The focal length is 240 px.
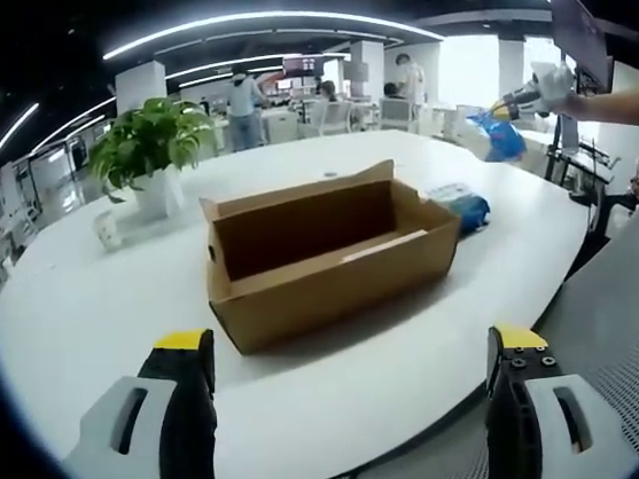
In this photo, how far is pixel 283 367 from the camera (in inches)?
8.85

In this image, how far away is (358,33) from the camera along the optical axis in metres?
4.271

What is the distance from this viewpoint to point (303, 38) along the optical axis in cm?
447.8

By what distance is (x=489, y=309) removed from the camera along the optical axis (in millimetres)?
241

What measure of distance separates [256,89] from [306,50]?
444.8 centimetres

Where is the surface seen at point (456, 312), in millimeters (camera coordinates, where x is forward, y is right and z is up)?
(251, 162, -91)

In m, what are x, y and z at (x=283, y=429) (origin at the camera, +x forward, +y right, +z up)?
(0.168, -0.038, -0.171)

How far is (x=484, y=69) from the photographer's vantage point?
3.288 meters

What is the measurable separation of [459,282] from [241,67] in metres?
2.987

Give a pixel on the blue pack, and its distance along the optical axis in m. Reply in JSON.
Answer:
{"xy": [501, 136], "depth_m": 0.308}

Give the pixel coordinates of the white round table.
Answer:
(96, 305)

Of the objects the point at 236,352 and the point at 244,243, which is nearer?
the point at 236,352

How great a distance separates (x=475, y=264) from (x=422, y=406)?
0.770ft

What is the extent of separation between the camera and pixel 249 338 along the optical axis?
0.227 metres

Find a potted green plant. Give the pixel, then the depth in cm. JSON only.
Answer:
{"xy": [148, 150], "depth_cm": 42.3}

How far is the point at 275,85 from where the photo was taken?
17.162 ft

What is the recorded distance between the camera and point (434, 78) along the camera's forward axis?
4.430 meters

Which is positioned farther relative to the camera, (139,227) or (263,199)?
(139,227)

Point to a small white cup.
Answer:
(107, 230)

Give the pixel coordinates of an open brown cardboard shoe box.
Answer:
(320,261)

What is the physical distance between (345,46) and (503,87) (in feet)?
14.164

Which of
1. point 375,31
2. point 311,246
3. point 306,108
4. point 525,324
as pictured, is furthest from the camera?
point 375,31
